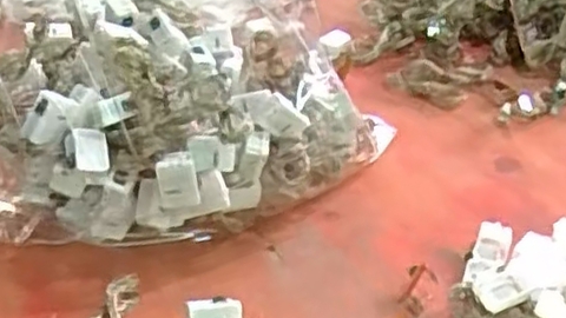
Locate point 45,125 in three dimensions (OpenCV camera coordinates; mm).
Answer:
(-124, -17, 409)

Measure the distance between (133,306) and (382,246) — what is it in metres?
0.153

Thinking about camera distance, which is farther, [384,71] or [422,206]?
[384,71]

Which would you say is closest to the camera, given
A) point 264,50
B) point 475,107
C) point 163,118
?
point 163,118

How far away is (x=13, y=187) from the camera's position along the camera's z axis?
1.526 feet

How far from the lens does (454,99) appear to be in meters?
0.619

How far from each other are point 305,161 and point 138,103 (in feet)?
0.360

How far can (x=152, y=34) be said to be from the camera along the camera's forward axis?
46.3cm

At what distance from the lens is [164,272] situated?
44.6 centimetres

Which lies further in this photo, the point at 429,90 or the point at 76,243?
the point at 429,90

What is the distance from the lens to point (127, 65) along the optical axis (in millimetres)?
413

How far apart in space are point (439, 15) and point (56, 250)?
0.380 m

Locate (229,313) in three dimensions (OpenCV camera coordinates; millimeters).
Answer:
(-27, 77, 407)

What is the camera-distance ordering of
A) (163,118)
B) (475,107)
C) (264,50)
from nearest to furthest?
1. (163,118)
2. (264,50)
3. (475,107)

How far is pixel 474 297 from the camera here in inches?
16.42

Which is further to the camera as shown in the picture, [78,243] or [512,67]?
[512,67]

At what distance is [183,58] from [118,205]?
99mm

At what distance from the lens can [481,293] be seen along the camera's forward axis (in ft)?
1.355

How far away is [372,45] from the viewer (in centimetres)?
66.7

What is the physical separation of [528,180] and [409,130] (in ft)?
0.290

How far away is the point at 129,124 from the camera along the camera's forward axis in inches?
16.68

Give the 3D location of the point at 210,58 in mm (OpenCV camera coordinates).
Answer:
(-46, -64, 501)

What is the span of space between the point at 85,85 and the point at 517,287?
25.0 cm
